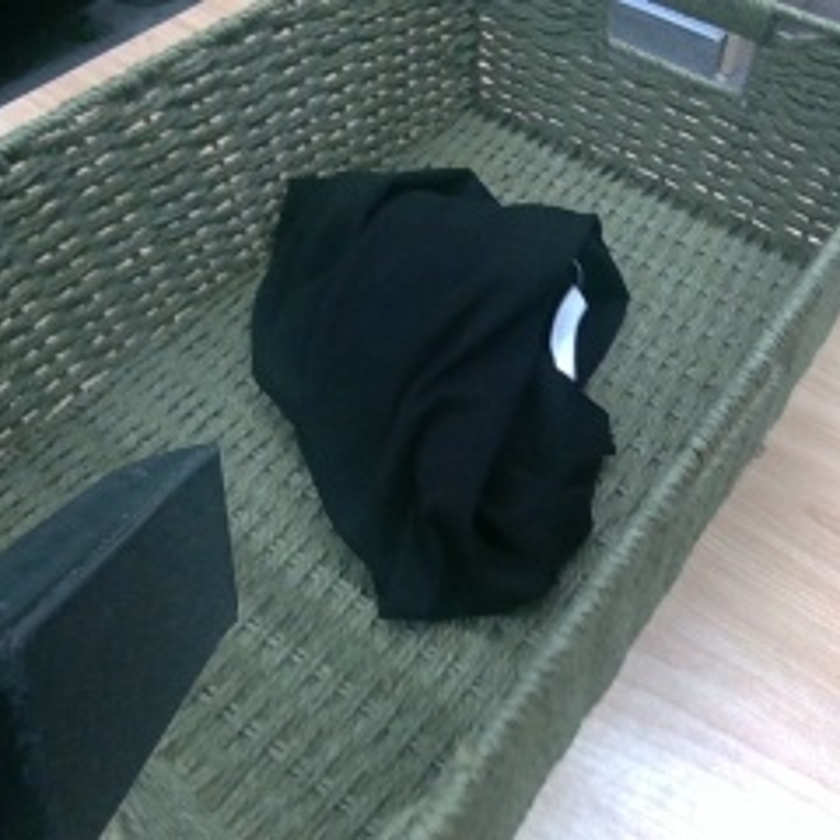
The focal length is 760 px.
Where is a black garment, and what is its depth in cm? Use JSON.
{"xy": [453, 435], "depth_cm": 27.1}
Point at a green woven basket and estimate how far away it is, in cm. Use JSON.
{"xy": [15, 337], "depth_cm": 30.0}
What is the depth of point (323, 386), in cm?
28.8
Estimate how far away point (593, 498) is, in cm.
31.9
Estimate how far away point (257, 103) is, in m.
0.34
